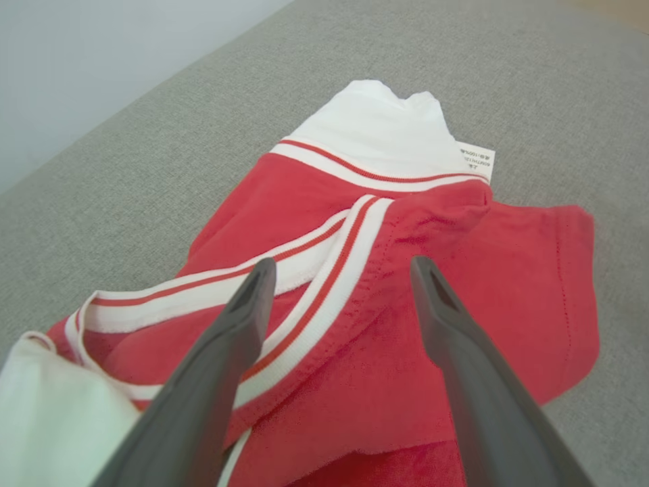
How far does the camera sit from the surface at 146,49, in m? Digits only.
0.42
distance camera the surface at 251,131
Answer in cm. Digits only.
24
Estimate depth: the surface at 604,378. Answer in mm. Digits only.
153
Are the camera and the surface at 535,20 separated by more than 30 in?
no
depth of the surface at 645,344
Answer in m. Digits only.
0.16
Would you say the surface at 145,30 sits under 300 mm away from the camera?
no
